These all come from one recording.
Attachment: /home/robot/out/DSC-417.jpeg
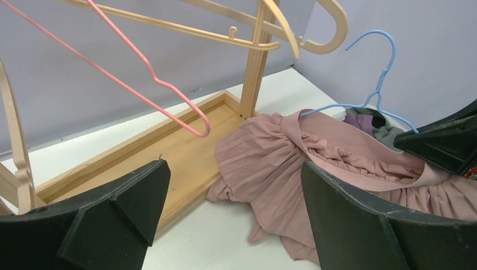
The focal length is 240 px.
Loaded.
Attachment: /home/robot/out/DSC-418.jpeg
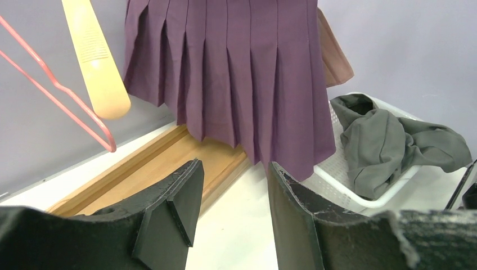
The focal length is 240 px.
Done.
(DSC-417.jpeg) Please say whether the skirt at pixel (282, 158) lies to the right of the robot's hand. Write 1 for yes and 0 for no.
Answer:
1
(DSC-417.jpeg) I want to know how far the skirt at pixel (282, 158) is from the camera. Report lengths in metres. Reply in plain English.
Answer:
The skirt at pixel (282, 158) is at a depth of 0.43m.
